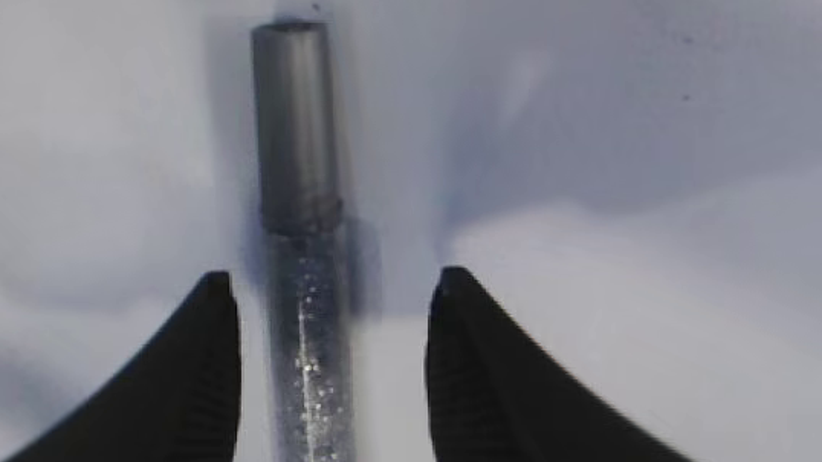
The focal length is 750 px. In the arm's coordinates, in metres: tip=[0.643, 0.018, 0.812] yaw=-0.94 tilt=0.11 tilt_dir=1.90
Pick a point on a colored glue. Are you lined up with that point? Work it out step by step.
Colored glue: pixel (303, 314)
Spot straight below the gripper: (330, 280)
Gap right in the image ≈ -0.005 m
Gap up in the image ≈ -0.006 m
Image right, in the arm's axes = (cos(yaw), sin(yaw)) = (cos(-0.94), sin(-0.94)) = (0.590, -0.808)
Image up, in the arm's axes = (-sin(yaw), cos(yaw)) = (0.808, 0.590)
Move = gap right × image right + gap up × image up = -0.005 × (0.590, -0.808) + (-0.006) × (0.808, 0.590) = (-0.008, 0.001) m
New position = tip + move = (0.643, 0.018) + (-0.008, 0.001) = (0.635, 0.019) m
Distance to move = √((-0.008)² + 0.001²) = 0.008 m
Lined up (within 0.02 m)? 0.008 < 0.02, so yes
